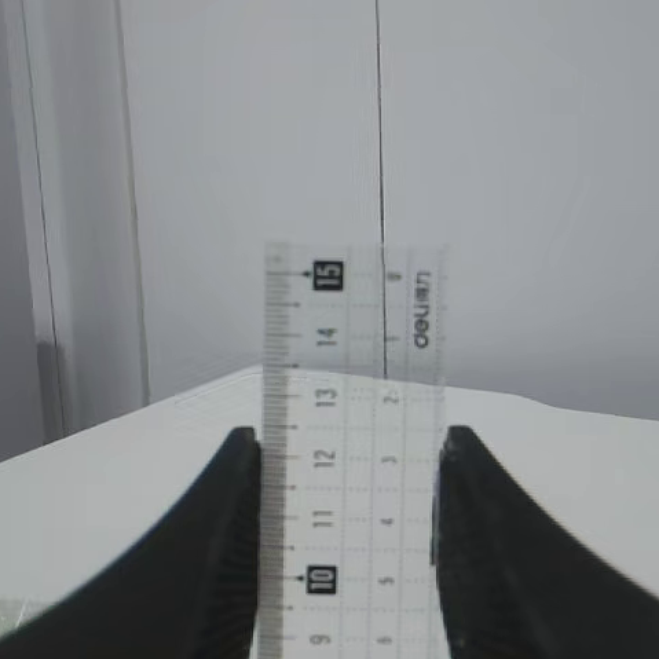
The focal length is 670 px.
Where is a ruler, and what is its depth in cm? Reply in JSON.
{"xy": [355, 336], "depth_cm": 10.3}
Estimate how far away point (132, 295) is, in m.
1.212
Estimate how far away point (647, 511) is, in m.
0.531
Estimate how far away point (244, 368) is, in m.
1.106
